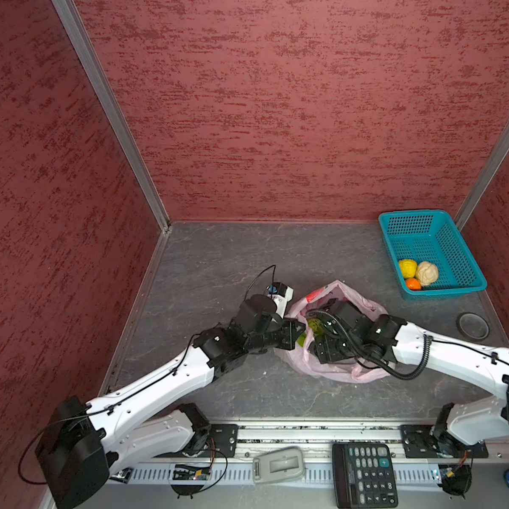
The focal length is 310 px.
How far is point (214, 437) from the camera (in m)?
0.754
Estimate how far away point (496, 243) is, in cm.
104.8
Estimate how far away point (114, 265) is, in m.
0.944
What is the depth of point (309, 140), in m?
0.986
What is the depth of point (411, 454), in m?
0.735
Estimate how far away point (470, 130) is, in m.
0.975
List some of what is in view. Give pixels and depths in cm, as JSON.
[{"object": "aluminium front rail", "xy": [316, 440], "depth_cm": 76.8}]
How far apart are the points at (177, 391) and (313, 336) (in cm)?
33.2
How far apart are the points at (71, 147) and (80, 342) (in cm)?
49.3
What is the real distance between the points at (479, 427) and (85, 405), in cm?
65.8
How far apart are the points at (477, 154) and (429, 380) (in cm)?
75.7
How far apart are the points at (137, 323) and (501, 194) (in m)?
1.267
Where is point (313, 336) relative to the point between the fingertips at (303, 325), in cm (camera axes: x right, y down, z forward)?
2.3, 1.5, -3.8
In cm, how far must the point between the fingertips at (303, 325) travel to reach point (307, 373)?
11.3
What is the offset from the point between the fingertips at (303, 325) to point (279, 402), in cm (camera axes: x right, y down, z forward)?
-6.3, 21.2, 4.1
